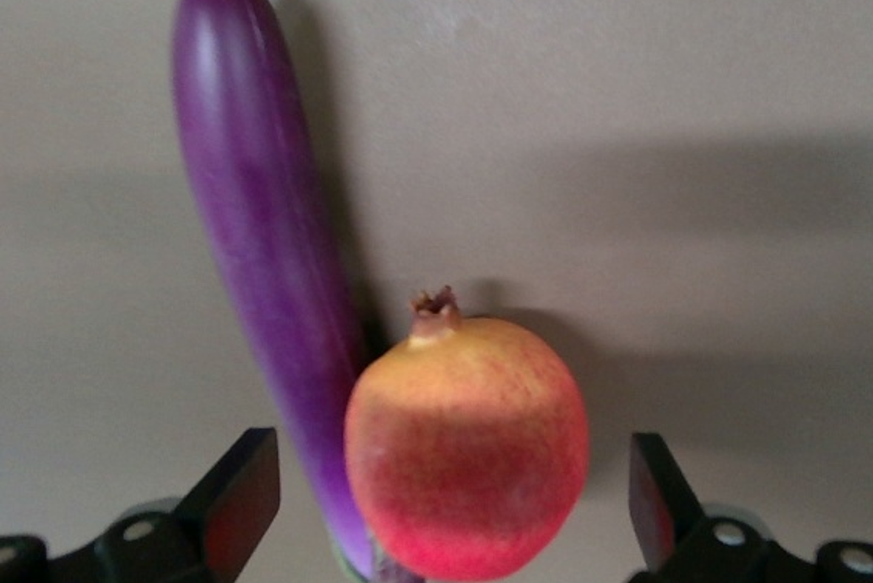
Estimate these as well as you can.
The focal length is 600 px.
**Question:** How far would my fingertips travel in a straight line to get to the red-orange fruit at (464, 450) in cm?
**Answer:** approx. 0.6 cm

